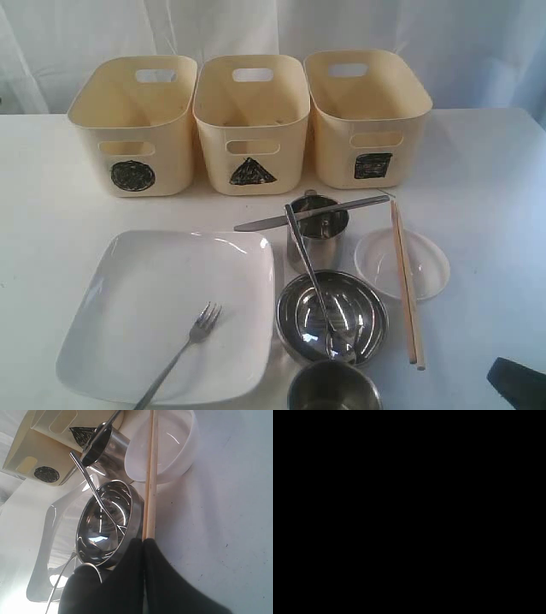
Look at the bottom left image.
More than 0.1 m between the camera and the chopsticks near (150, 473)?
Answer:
yes
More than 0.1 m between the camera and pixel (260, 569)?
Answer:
yes
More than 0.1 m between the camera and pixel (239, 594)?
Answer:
yes
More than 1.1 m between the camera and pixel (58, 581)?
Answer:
no
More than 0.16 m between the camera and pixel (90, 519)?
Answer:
yes
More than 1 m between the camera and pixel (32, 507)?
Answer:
no
